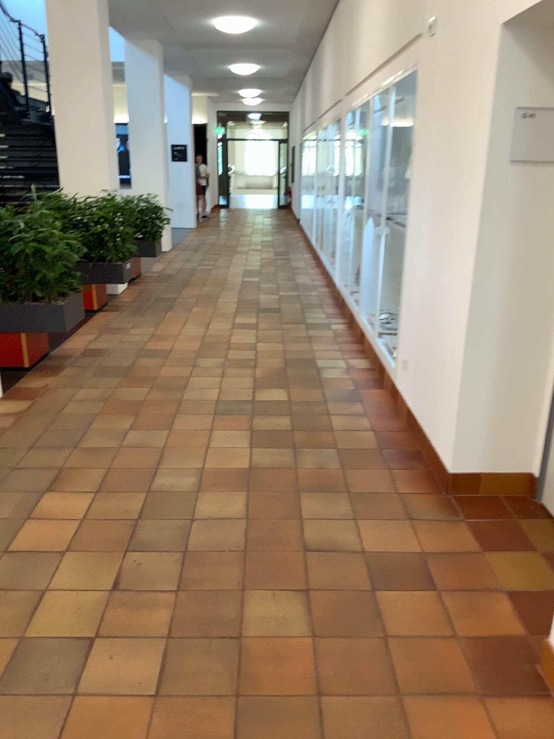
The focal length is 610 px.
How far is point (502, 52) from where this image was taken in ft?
8.37

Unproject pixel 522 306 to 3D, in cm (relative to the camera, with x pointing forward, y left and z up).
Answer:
(278, -112, 25)

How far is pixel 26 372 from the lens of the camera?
15.5 ft

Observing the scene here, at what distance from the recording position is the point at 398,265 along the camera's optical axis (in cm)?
451

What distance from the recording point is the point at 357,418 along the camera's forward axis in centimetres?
397

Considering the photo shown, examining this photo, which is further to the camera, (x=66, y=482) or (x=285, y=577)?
(x=66, y=482)

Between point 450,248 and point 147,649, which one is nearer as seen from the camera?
point 147,649

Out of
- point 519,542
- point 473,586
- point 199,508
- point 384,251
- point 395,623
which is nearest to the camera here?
point 395,623

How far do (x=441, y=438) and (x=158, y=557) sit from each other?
152 cm

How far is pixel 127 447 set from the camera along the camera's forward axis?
11.5 feet

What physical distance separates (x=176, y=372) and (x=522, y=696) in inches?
134

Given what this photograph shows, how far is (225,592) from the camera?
2.36m

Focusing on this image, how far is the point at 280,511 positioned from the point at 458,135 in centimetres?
194

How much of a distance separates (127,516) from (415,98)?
111 inches

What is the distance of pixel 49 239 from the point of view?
186 inches

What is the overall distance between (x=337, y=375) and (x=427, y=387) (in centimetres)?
136

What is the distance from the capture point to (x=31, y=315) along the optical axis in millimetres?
4738

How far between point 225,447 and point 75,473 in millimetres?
830

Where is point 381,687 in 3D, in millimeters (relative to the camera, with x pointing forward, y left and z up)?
(1924, -330, -1022)

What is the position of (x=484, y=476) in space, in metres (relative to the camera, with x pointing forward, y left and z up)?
(3.14, -1.07, -0.59)

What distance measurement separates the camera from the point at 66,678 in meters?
1.94

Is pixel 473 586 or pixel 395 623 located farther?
pixel 473 586

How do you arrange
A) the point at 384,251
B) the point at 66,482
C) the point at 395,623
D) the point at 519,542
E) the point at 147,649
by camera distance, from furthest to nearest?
1. the point at 384,251
2. the point at 66,482
3. the point at 519,542
4. the point at 395,623
5. the point at 147,649
